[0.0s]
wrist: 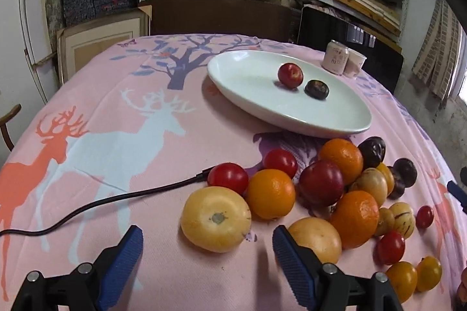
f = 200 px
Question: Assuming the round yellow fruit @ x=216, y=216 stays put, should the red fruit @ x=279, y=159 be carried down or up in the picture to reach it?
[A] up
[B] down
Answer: B

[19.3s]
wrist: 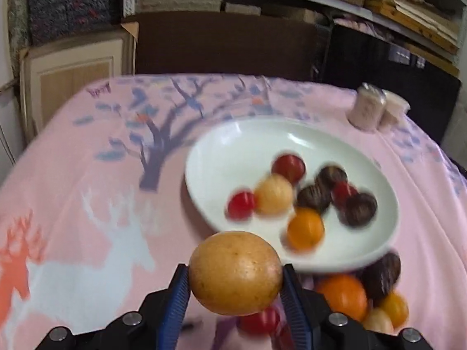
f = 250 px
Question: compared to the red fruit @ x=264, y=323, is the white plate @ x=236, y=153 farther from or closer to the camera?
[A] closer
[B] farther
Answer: B

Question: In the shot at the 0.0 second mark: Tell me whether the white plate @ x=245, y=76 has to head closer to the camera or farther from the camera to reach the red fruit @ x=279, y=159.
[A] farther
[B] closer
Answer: B

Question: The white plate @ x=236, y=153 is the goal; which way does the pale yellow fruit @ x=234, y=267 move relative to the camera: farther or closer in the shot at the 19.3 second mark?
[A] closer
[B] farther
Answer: B

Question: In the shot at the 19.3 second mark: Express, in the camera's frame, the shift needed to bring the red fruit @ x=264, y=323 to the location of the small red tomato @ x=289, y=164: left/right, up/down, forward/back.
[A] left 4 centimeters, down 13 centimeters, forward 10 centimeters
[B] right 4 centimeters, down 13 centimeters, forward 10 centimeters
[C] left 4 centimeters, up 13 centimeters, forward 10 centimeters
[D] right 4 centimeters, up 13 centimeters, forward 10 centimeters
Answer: D

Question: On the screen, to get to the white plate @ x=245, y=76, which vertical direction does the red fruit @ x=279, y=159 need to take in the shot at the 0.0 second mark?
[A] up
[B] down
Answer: A

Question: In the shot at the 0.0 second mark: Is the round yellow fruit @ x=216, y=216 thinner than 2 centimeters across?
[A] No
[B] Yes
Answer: A

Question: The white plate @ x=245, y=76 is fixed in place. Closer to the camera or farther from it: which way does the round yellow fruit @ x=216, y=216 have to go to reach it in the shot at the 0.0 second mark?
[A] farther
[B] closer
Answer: A

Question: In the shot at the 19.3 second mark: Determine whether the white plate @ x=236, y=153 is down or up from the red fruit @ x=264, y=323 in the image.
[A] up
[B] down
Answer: A

